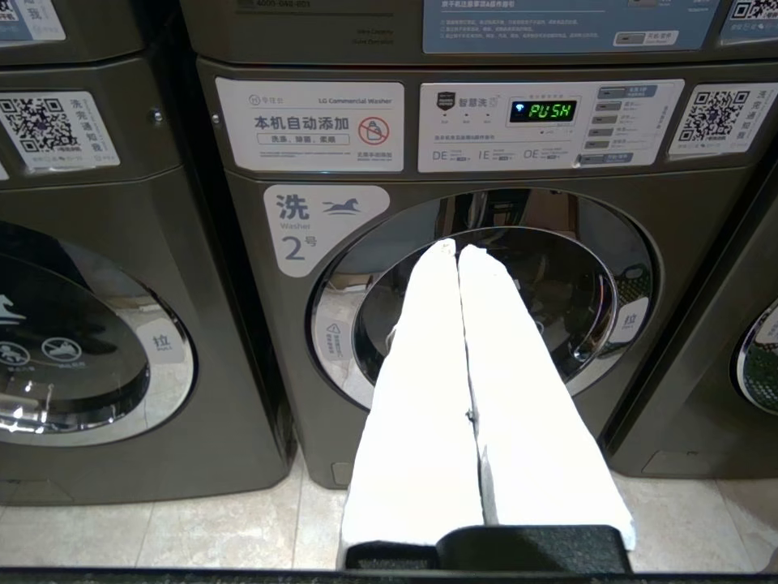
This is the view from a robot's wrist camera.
1. Tell me how wide the drying-instruction label @ (308,126) is.
~0.098 m
2. How far off is the drying-instruction label @ (308,126) from the blue label @ (506,27)?
~0.221 m
3. From where this photo was taken, how far away is the blue instruction sticker @ (13,25)?
~0.475 m
